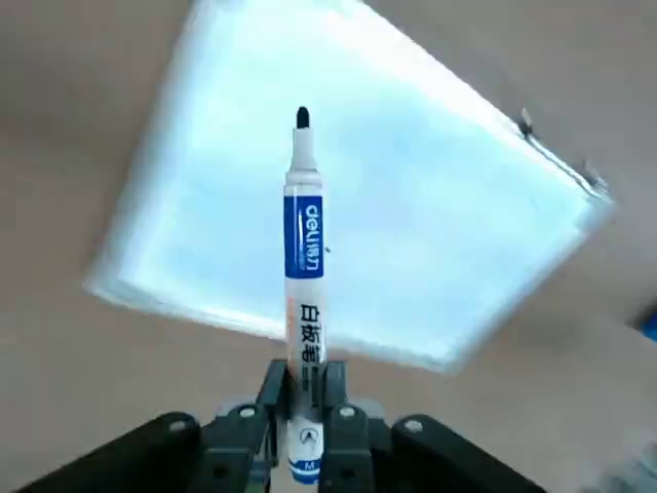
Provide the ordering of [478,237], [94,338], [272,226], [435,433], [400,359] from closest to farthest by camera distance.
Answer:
[435,433] → [272,226] → [94,338] → [478,237] → [400,359]

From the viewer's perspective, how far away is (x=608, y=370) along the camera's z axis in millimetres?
755

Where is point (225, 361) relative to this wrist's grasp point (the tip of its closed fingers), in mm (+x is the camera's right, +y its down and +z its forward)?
(-110, 72, 293)

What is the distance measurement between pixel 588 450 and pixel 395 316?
90.1cm

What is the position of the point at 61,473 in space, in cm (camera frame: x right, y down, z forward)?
(-5.8, 4.8, 8.5)

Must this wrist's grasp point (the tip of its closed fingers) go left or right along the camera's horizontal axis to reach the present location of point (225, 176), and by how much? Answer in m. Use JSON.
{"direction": "left", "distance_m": 0.074}

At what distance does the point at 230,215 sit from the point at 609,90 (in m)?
0.372

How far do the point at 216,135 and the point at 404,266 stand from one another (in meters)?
0.242

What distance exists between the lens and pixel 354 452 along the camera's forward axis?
8.6 cm

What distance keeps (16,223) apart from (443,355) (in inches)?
19.79

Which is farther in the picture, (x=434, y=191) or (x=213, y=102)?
(x=434, y=191)

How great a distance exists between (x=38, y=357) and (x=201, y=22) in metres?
0.340

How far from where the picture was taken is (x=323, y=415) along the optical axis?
118mm

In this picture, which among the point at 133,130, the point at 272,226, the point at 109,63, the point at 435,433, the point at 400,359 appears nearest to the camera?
the point at 435,433

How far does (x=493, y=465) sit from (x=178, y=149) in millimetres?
279

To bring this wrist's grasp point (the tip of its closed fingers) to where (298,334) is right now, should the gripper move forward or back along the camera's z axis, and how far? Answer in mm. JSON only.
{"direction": "back", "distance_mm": 19}

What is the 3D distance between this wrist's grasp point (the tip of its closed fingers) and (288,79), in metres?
0.216

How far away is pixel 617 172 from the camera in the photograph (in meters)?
0.444

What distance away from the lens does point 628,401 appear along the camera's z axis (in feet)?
2.886

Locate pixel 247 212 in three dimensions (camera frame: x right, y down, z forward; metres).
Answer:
(-0.069, -0.034, 0.335)

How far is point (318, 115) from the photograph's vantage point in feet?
0.996

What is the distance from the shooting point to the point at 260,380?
1.593 ft

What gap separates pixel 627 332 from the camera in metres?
0.683

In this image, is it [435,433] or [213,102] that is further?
[213,102]

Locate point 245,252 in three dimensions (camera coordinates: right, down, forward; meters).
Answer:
(-0.076, 0.000, 0.358)

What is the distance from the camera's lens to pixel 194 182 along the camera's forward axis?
307 mm

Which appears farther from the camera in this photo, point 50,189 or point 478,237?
point 478,237
